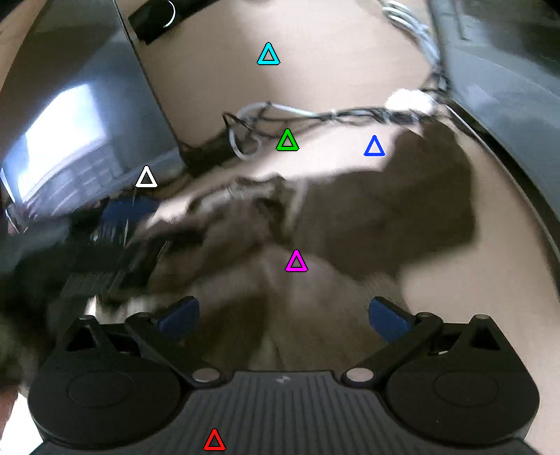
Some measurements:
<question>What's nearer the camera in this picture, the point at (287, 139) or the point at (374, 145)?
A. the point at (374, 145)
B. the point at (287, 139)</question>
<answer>A.</answer>
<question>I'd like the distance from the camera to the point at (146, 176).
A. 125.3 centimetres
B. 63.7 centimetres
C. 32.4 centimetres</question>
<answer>C.</answer>
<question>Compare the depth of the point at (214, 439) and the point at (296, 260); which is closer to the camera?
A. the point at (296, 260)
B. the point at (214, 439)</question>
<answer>B.</answer>
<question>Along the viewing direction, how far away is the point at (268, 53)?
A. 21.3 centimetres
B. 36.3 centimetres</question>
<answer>B.</answer>
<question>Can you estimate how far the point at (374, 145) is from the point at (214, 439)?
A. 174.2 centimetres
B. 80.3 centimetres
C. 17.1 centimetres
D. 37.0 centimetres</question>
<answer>D.</answer>
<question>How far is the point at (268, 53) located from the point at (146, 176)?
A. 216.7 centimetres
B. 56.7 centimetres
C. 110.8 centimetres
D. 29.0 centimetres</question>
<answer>D.</answer>
